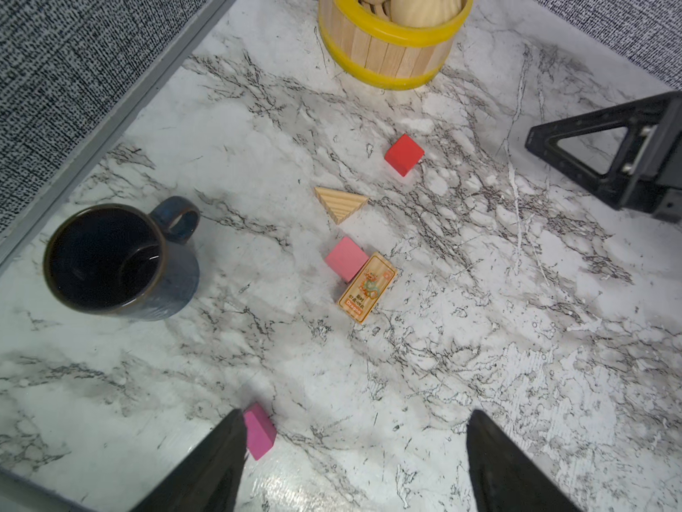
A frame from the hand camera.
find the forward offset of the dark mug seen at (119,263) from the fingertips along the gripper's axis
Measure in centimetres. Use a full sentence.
The approach-axis offset between the TCP and the dark mug seen at (119,263) is 13.7 centimeters.
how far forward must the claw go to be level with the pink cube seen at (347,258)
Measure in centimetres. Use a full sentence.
The axial distance from the jaws to the pink cube seen at (347,258) is 17.8 centimeters.
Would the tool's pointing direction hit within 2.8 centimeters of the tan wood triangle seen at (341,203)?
Yes
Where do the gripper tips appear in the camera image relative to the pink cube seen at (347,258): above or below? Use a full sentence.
The gripper tips appear below the pink cube seen at (347,258) in the camera image.
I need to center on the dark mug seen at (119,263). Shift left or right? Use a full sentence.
With respect to the fingers, the dark mug seen at (119,263) is located on the left.
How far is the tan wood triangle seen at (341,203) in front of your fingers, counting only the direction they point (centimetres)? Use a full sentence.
The gripper's remaining advance to be level with the tan wood triangle seen at (341,203) is 21.0 centimeters.
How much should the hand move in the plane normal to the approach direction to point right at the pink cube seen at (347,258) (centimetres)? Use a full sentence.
The alignment correction needed for the pink cube seen at (347,258) in the end effector's frame is 0.4 centimeters to the left and 2.9 centimeters down.
